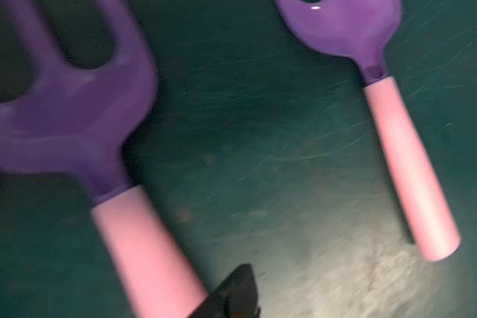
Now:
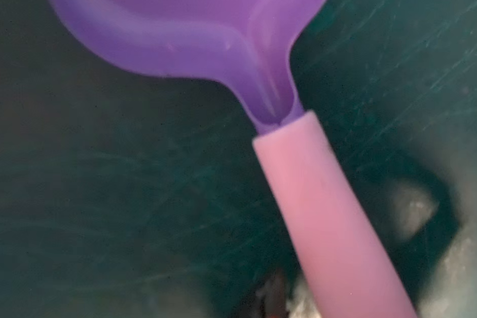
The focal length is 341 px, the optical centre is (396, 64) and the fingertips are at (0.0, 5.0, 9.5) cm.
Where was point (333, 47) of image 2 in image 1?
[392, 51]
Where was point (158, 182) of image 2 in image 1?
[313, 109]
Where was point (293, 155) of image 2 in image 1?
[385, 95]
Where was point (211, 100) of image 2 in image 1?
[341, 71]
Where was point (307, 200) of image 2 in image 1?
[390, 116]
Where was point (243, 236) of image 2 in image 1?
[350, 139]
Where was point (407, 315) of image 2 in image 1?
[437, 184]
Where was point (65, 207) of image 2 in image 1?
[276, 113]
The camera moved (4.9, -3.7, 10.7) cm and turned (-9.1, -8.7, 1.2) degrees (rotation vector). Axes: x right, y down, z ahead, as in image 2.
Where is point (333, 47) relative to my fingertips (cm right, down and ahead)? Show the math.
Match in image 1: (392, 51)
Lens distortion: small
With the camera's turn undone = (392, 51) rotated by (9.1, 8.7, -1.2) degrees = (444, -5)
Parallax in x = 444 - 333 = 111 px
Pixels from centre = 444 - 396 = 48 px
Depth = (focal length * move right - pixels from centre * move ahead) / parallax = (341 * 4.9 - 48 * 10.7) / 111 = (1670.9 - 513.6) / 111 = 1157.3 / 111 = 10.4 cm
Right of the camera = (x - centre x) * depth / focal length = (333 - 396) * 10.4 / 341 = -1.9 cm
Down from the camera = (y - centre y) * depth / focal length = (47 - 64) * 10.4 / 341 = -0.5 cm
From the fingertips = (right, down, depth) - fingertips = (-1.9, -0.5, 10.4) - (0.0, 5.0, 9.5) = (-1.9, -5.5, 0.9) cm
Would closing now pinch that exact spot? no
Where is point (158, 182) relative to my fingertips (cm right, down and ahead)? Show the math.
Match in image 1: (313, 109)
Lens distortion: small
With the camera's turn undone = (313, 109) rotated by (9.1, 8.7, -1.2) degrees = (367, 55)
Parallax in x = 367 - 158 = 209 px
Pixels from centre = 367 - 396 = -29 px
Depth = (focal length * move right - pixels from centre * move ahead) / parallax = (341 * 4.9 - (-29) * 10.7) / 209 = (1670.9 - (-310.3)) / 209 = 1981.2 / 209 = 9.5 cm
Right of the camera: about -6.6 cm
Down from the camera: about 3.1 cm
From the fingertips = (right, down, depth) - fingertips = (-6.6, 3.1, 9.5) - (0.0, 5.0, 9.5) = (-6.6, -1.9, 0.0) cm
Would closing now pinch that exact spot? no
